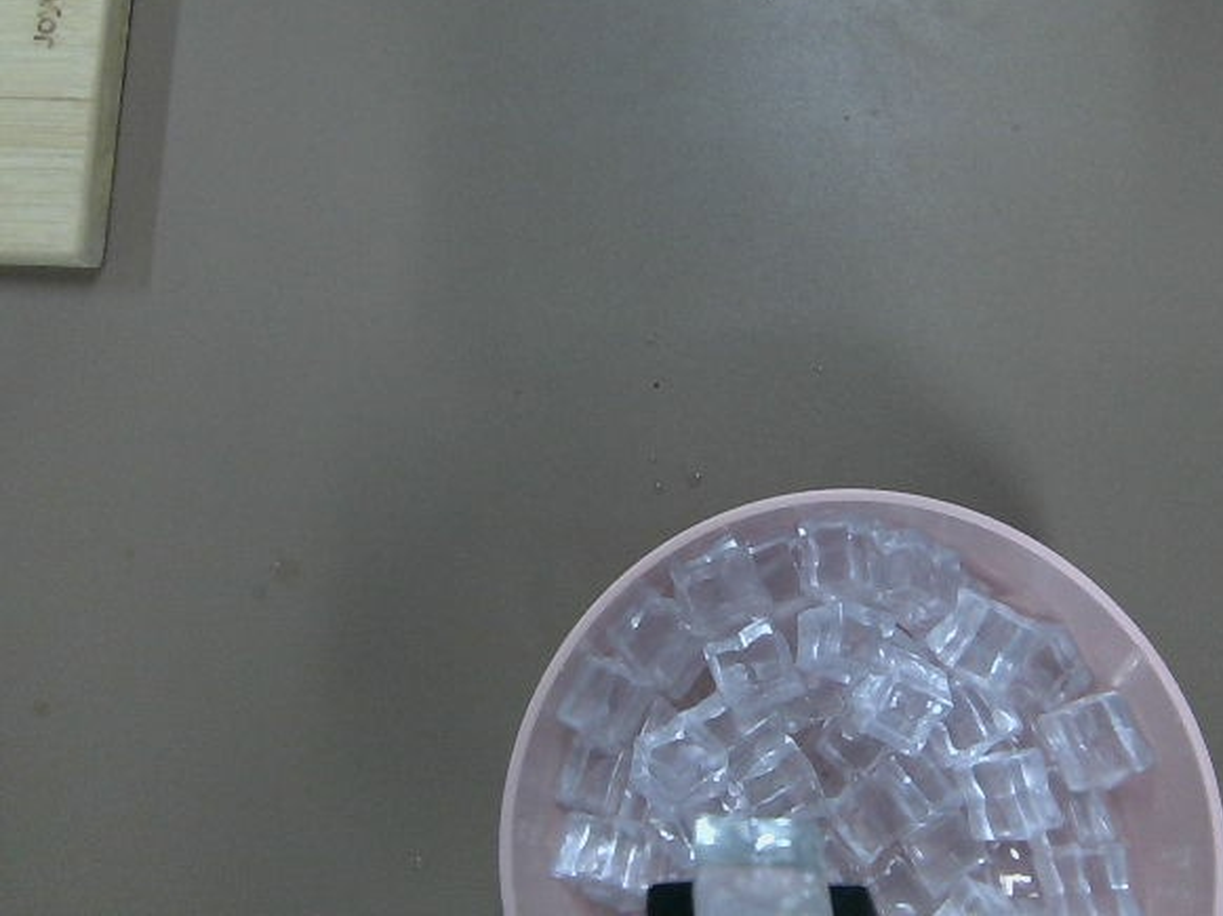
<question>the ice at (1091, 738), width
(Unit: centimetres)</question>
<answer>2.7 centimetres</answer>
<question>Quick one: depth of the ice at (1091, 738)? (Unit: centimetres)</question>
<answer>29.7 centimetres</answer>
